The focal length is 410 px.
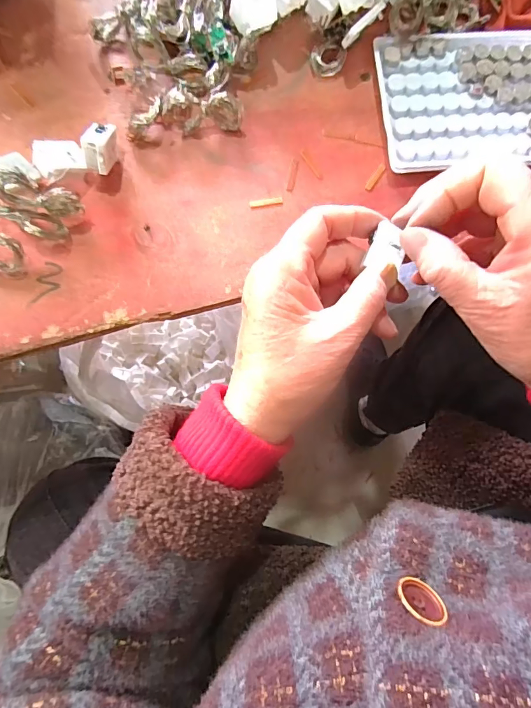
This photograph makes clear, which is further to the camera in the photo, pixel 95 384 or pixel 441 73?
pixel 95 384

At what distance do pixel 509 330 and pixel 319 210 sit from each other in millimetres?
111

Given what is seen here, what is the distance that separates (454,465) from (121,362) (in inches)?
22.13

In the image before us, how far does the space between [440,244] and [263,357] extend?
0.103m

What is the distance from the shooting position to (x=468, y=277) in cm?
19.8

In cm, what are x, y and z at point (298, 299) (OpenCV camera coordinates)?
(1.6, -2.5, 19.9)

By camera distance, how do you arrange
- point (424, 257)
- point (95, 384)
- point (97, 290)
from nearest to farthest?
1. point (424, 257)
2. point (97, 290)
3. point (95, 384)

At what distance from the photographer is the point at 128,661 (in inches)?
8.37

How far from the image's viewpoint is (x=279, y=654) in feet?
0.536

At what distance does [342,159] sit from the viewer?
284 millimetres

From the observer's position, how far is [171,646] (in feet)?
0.752

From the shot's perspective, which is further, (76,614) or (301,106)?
(301,106)

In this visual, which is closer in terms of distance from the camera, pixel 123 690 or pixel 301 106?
pixel 123 690

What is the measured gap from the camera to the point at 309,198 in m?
0.277

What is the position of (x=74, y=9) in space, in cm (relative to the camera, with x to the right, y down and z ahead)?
(-12.7, -22.9, 30.3)

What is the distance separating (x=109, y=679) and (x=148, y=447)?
0.128m

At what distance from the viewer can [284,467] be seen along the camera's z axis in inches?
29.43

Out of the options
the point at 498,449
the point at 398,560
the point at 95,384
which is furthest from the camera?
the point at 95,384

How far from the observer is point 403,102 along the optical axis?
283 millimetres

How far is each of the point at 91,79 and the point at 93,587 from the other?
31.3cm

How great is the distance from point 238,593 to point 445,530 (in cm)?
17.3

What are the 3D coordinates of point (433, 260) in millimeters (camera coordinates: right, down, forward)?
(83, -45, 203)

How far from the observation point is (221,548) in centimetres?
21.0
